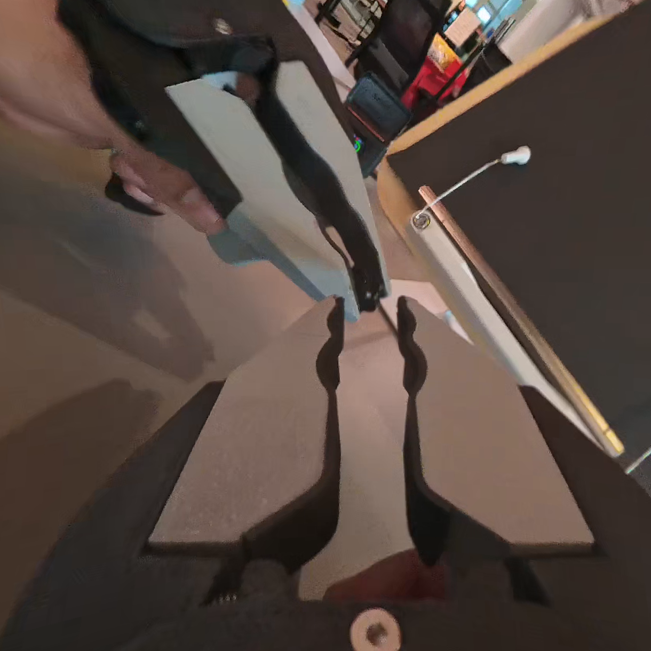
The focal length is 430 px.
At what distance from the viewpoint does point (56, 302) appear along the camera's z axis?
20.2cm

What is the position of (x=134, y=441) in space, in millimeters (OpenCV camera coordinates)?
(-75, 47, 183)

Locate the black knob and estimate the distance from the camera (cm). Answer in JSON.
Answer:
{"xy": [368, 288], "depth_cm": 18.3}

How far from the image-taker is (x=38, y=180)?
9.32 inches

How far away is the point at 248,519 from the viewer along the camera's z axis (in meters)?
0.07

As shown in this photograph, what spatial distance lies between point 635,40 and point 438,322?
33.5 cm

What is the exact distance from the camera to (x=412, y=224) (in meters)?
0.28

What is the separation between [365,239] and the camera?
17.9 cm

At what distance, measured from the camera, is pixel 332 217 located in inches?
7.34

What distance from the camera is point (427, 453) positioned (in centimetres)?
7.6

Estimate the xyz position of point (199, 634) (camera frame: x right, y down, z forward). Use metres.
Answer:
(-0.014, 0.036, 0.051)

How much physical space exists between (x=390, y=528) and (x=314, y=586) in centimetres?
6.1

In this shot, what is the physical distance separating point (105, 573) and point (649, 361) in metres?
0.29

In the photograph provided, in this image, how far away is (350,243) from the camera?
0.608 ft
